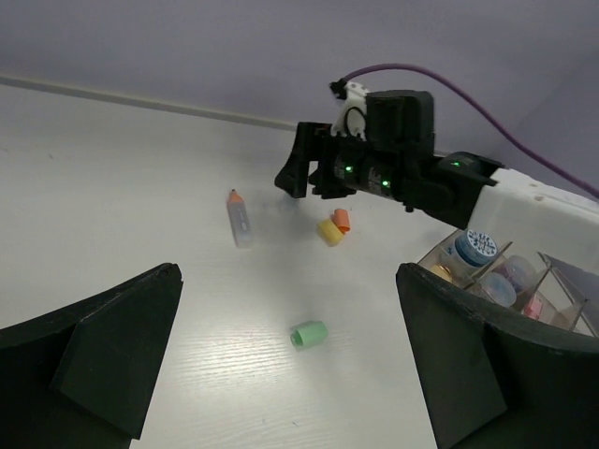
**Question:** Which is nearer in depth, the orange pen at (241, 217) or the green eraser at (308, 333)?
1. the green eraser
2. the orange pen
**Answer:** 1. the green eraser

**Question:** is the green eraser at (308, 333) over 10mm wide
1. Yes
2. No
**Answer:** 1. Yes

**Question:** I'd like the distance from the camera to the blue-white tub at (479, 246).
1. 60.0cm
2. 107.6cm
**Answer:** 1. 60.0cm

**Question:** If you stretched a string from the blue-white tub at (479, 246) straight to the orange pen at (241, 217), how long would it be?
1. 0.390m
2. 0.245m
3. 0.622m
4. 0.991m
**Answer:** 1. 0.390m

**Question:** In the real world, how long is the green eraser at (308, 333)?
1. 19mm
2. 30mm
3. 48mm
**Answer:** 3. 48mm

